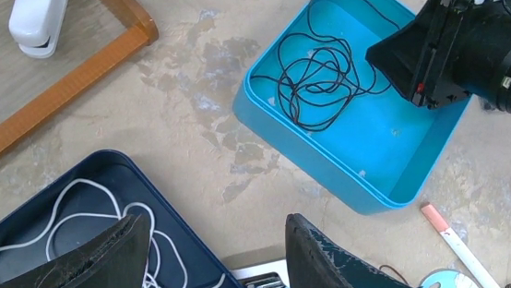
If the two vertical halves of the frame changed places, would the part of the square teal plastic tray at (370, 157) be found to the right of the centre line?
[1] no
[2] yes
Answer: [1] no
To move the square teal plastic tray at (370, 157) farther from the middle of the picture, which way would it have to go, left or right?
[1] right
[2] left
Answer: [1] right
